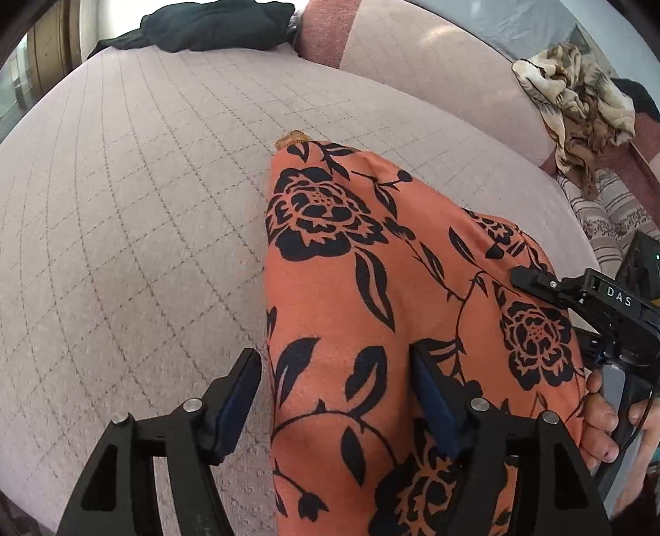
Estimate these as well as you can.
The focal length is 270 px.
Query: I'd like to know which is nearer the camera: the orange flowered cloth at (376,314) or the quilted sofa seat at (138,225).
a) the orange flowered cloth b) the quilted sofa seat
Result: a) the orange flowered cloth
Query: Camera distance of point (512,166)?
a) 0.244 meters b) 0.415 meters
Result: b) 0.415 meters
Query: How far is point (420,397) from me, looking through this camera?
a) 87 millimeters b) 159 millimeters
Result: a) 87 millimeters
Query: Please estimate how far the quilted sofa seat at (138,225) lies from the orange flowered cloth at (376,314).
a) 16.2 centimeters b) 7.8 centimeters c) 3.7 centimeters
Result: a) 16.2 centimeters
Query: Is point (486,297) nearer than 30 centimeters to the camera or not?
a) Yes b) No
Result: a) Yes
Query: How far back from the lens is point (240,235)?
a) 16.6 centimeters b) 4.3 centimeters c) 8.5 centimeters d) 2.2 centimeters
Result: a) 16.6 centimeters
